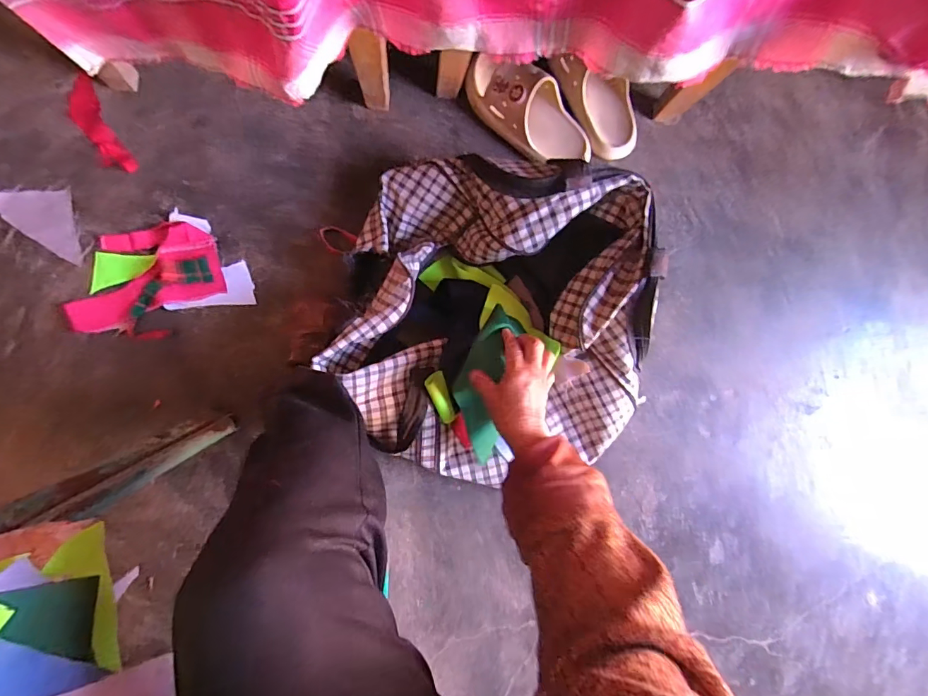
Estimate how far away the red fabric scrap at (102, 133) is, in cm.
61.9
